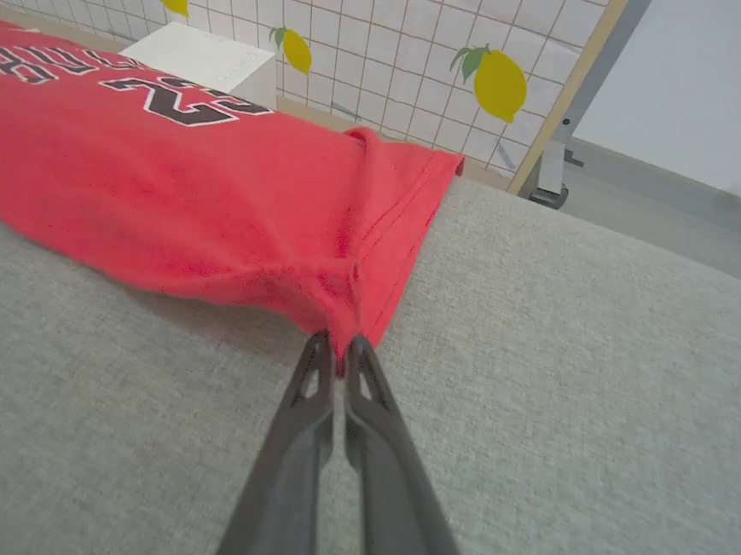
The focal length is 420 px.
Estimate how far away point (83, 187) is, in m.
0.18
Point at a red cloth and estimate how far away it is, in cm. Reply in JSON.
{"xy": [232, 205], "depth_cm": 17.8}
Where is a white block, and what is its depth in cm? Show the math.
Location: (205, 58)
Opposite edges: (145, 37), (275, 81)
Apparent size = √((275 − 145)² + (81 − 37)²) = 137 px
Actual size ≈ 24.2 cm
Distance from the camera = focal length × actual size / apparent size = 420 × 24.2 / 137 = 74.2 cm
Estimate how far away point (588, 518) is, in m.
0.14
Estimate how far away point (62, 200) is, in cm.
17.6
